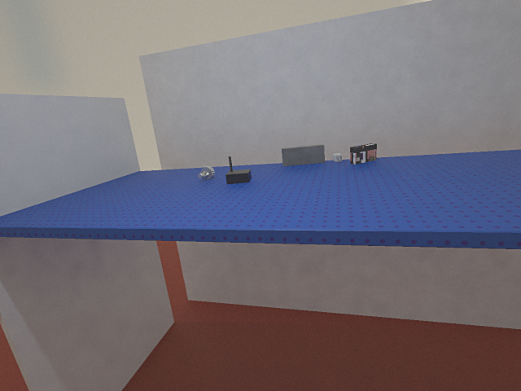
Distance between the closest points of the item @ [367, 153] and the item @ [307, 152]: 4.1 inches
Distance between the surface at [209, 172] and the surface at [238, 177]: 5.9 inches
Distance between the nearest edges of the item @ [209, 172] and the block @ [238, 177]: 2.8 inches
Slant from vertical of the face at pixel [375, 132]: 0°
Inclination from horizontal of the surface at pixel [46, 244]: 90°
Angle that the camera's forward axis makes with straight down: 74°
